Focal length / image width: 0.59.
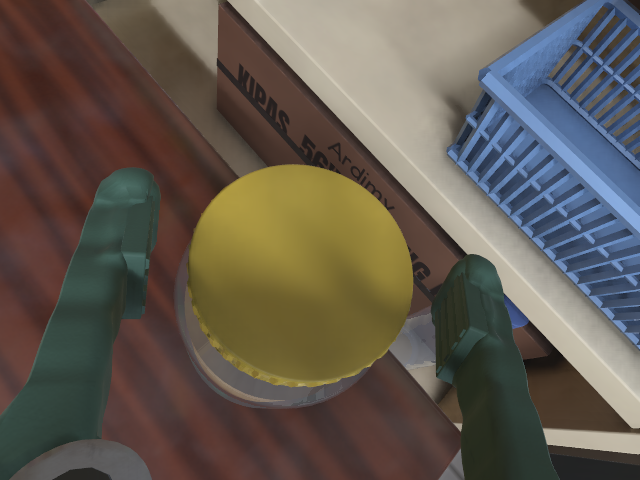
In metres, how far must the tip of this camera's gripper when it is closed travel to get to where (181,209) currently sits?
0.135

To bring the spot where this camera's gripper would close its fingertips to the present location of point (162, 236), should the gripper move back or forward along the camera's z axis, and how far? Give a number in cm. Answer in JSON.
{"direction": "forward", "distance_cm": 9.6}

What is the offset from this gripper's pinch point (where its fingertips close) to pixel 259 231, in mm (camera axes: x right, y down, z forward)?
(-16, -6, -7)

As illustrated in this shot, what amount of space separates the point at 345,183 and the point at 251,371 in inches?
2.89

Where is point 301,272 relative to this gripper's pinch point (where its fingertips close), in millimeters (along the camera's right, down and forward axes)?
(-2, 8, -9)

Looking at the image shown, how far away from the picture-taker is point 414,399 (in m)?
0.231

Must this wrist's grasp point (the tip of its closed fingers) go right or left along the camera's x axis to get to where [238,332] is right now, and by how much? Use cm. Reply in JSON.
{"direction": "left", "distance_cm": 2.0}

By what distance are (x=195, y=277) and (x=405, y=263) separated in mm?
71

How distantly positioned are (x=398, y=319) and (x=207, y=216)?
7.1 centimetres

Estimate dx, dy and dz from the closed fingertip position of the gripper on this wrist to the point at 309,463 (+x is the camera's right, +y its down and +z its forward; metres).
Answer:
(-0.002, 0.115, 0.068)

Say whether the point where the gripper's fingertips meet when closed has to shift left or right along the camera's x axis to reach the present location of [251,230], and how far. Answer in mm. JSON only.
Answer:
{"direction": "left", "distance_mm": 19}

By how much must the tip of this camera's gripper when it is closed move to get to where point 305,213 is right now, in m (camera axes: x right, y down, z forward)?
(-0.001, -0.012, 0.000)

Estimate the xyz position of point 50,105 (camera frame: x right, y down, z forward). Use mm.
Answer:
(-170, -85, 246)

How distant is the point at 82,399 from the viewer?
60mm

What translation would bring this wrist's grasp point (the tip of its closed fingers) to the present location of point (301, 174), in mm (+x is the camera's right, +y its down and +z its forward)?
(-3, -27, 6)

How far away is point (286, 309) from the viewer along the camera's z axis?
0.396 ft

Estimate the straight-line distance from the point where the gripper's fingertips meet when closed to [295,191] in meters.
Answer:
0.021

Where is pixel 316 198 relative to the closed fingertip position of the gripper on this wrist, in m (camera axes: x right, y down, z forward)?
(0.003, -0.018, 0.003)

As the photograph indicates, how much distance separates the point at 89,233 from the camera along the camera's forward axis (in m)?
0.094

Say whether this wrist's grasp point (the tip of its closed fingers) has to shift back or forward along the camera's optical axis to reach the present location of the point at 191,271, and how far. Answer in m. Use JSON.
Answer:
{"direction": "back", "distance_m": 0.018}
